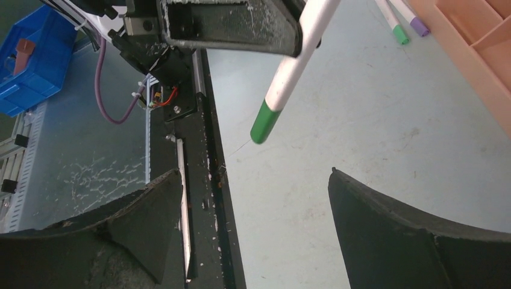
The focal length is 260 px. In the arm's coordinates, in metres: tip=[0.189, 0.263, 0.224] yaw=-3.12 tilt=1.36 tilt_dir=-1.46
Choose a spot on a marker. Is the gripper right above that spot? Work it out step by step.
Marker: pixel (288, 72)
Where the gripper would land: (317, 225)
Offset right in the picture: about 0.031 m (as if seen from straight overhead; perspective puts the point's pixel left of the landing spot)
Offset up in the picture: about 0.040 m
Picture right, in the arm's axes = (cos(yaw), sin(yaw)) = (cos(-3.12), sin(-3.12)) = (-1.000, -0.022)
Picture up, in the arm's axes = (-sin(yaw), cos(yaw)) = (0.022, -1.000)
Move = offset right * picture right + offset up * picture up = 0.031 * (-1.000, -0.022) + 0.040 * (0.022, -1.000) = (-0.030, -0.041) m
New position = tip + move = (0.189, 0.263) + (-0.030, -0.041) = (0.159, 0.222) m
Distance to move = sqrt((-0.030)^2 + (-0.041)^2) = 0.051 m
Lined up (within 0.02 m)? 0.051 >= 0.02, so no
